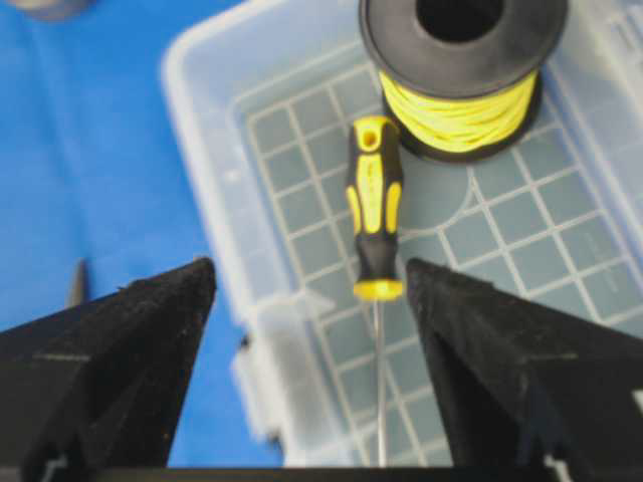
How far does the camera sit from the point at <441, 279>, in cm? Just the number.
13.5
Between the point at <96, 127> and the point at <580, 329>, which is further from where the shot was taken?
point at <96, 127>
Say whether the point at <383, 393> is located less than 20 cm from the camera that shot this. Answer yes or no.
no
